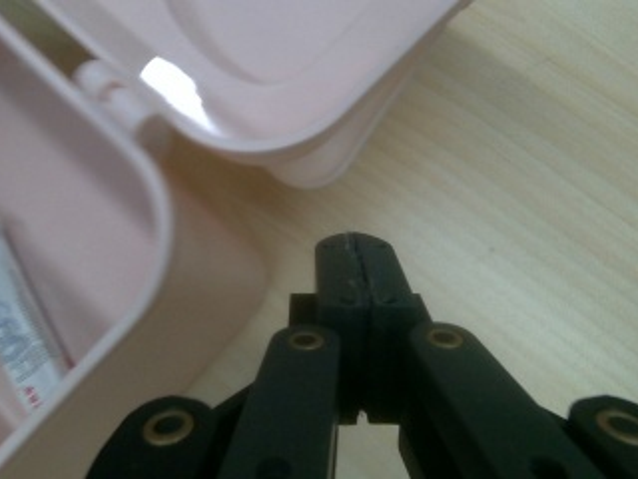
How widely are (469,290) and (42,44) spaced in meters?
0.270

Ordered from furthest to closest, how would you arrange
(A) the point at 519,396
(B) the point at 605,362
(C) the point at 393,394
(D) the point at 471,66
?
(D) the point at 471,66, (B) the point at 605,362, (C) the point at 393,394, (A) the point at 519,396

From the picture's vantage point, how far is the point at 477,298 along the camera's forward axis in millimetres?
205

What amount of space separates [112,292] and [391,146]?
16.0cm

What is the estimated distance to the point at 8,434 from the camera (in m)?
0.212

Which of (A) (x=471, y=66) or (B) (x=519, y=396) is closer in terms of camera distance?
(B) (x=519, y=396)

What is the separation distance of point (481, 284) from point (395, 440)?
8.2 cm

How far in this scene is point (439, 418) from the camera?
5.9cm

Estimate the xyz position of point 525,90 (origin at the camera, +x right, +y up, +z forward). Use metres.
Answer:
(0.103, 0.074, 0.218)

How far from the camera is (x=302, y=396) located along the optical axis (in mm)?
58

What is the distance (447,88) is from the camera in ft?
0.728

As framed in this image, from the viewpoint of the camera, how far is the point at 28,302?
8.71 inches

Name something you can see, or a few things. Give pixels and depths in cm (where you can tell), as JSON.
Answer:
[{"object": "hinge", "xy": [102, 80]}, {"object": "box", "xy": [136, 200], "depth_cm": 22.6}, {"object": "white tube", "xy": [8, 320], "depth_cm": 21.9}]

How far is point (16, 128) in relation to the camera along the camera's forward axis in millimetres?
239

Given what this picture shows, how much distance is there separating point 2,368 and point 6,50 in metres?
0.180

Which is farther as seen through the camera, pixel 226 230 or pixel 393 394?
pixel 226 230

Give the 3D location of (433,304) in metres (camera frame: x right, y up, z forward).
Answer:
(0.054, -0.031, 0.206)

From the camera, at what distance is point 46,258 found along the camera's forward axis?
0.738ft
